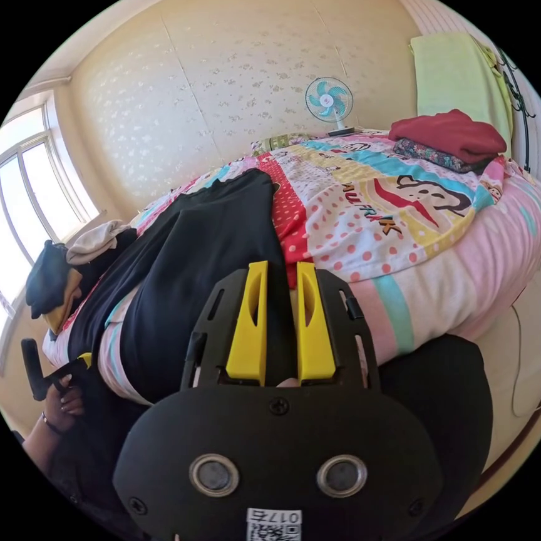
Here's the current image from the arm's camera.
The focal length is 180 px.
Query: What is the true 3D distance from point (402, 152) to point (289, 426) in mm? Leave out the unit.
Result: 624
Query: How much distance separates the camera from point (289, 426) in mm? Leave out the unit.
Result: 39
Query: What is the depth value of point (335, 345) in mm? Leave out the unit.
Result: 66
Query: When you look at this photo, can you tell me which of the two, point (131, 180) or point (397, 271), is positioned farther away from the camera that took it?
Result: point (131, 180)
Query: Camera-to-point (370, 131) range in mm? Leave out the unit.
Result: 839
Query: Let me know whether point (279, 203) is farther from the camera than 700 mm. Yes or no?
Result: No
Query: What distance is there between point (335, 345) and point (279, 203) in mm? Leave out the unit.
Result: 275
